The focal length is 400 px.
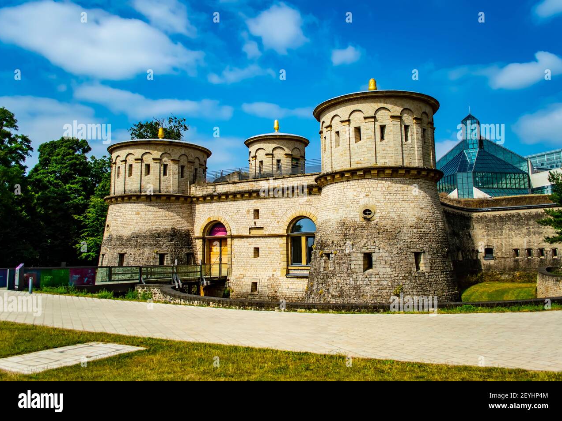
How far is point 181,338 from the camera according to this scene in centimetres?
891

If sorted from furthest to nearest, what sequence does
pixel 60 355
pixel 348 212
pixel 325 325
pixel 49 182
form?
1. pixel 49 182
2. pixel 348 212
3. pixel 325 325
4. pixel 60 355

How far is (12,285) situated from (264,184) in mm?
14259

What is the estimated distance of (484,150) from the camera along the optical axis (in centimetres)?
6575

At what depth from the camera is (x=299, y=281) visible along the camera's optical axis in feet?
75.9

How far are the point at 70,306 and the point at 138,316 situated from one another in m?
3.57

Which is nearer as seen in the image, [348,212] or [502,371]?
[502,371]

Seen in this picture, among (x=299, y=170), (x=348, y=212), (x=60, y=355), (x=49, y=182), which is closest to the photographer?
(x=60, y=355)

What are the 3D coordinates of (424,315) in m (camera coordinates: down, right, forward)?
(3.30, 4.49, 12.51)

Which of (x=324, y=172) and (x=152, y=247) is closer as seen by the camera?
(x=324, y=172)

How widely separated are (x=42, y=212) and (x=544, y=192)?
6944 cm

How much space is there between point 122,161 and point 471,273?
26.2 m

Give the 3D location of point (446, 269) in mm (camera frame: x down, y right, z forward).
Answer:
(2777, 7755, 18676)

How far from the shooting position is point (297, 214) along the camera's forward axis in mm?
23901

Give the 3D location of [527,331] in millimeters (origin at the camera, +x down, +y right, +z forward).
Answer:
(2826, 5772, 9336)

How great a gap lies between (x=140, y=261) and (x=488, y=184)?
2088 inches

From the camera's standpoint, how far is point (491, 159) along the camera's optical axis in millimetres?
62413

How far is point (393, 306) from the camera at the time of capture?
13.7m

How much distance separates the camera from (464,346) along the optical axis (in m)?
7.91

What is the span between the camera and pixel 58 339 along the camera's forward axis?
8589mm

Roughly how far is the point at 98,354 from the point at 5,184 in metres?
26.2

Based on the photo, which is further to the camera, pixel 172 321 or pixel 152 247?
pixel 152 247

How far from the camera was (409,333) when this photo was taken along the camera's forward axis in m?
9.45
